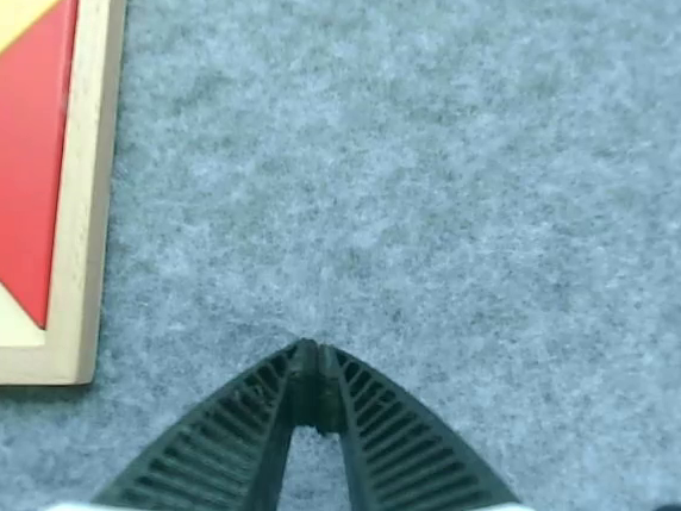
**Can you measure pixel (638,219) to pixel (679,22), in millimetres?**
My estimate is 58 mm.

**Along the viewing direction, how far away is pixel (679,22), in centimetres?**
About 14.6 cm.

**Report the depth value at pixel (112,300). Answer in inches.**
The depth is 5.8 in.

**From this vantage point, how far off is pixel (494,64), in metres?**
I'd estimate 0.150 m.

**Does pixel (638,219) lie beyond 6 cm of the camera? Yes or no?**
yes

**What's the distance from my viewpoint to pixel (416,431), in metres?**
About 0.096 m from the camera.

